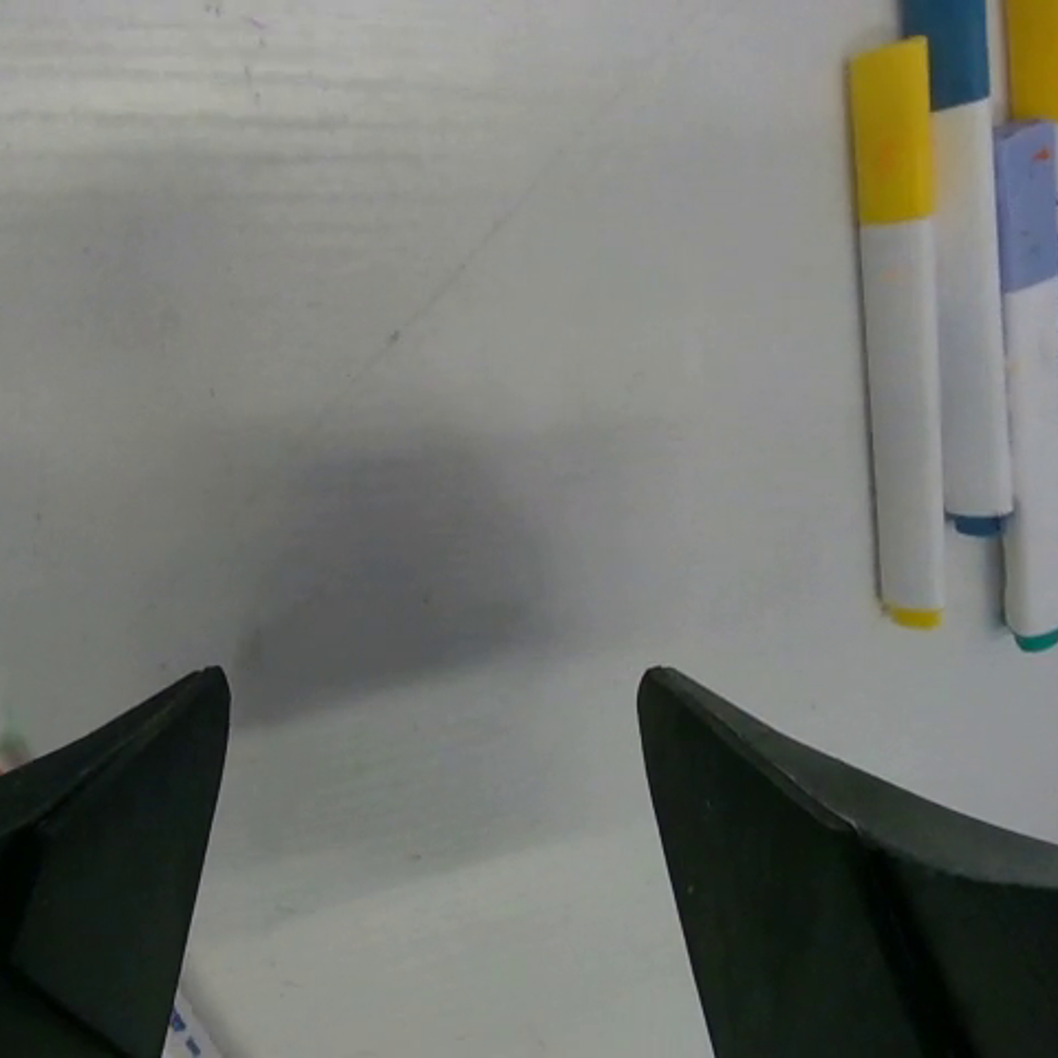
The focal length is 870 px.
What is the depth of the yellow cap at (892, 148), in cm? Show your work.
Actual size ≈ 3.0 cm
Edge pixels: (887, 46), (897, 222)
Apparent size = √((897 - 887)² + (222 - 46)²) = 176 px
Depth = focal length · actual size / apparent size = 870 · 3.0 / 176 = 14.8 cm
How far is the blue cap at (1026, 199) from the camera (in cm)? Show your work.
Actual size ≈ 3.1 cm
Edge pixels: (1023, 122), (1030, 285)
Apparent size = √((1030 - 1023)² + (285 - 122)²) = 163 px
Depth = focal length · actual size / apparent size = 870 · 3.1 / 163 = 16.5 cm
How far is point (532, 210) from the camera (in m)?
0.149
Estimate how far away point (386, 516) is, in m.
0.161
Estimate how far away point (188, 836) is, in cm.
12.4
